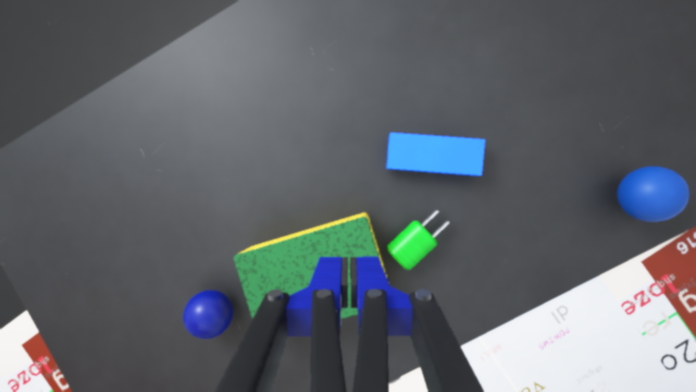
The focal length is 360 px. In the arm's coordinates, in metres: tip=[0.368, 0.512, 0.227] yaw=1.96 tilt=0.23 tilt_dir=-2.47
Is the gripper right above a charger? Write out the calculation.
Charger: at (414, 243)
Where the gripper would land: (359, 227)
Offset right in the image ≈ 0.044 m
Offset up in the image ≈ -0.015 m
Image right, in the arm's axes = (cos(yaw), sin(yaw)) = (cos(1.96), sin(1.96)) = (-0.379, 0.925)
Image up, in the arm's axes = (-sin(yaw), cos(yaw)) = (-0.925, -0.379)
Move = offset right · image right + offset up · image up = 0.044 · (-0.379, 0.925) + (-0.015) · (-0.925, -0.379) = (-0.003, 0.046) m
Goal = tip + move = (0.368, 0.512) + (-0.003, 0.046) = (0.365, 0.558) m
Length of the move = √((-0.003)² + 0.046²) = 0.046 m
Lined up (within 0.02 m)? 0.046 ≥ 0.02, so no
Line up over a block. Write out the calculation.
Block: at (435, 154)
Where the gripper would land: (359, 227)
Offset right in the image ≈ 0.060 m
Offset up in the image ≈ 0.057 m
Image right, in the arm's axes = (cos(yaw), sin(yaw)) = (cos(1.96), sin(1.96)) = (-0.379, 0.925)
Image up, in the arm's axes = (-sin(yaw), cos(yaw)) = (-0.925, -0.379)
Move = offset right · image right + offset up · image up = 0.060 · (-0.379, 0.925) + 0.057 · (-0.925, -0.379) = (-0.075, 0.034) m
Goal = tip + move = (0.368, 0.512) + (-0.075, 0.034) = (0.293, 0.546) m
Length of the move = √((-0.075)² + 0.034²) = 0.082 m
Already lined up (within 0.02 m)? 0.082 ≥ 0.02, so no
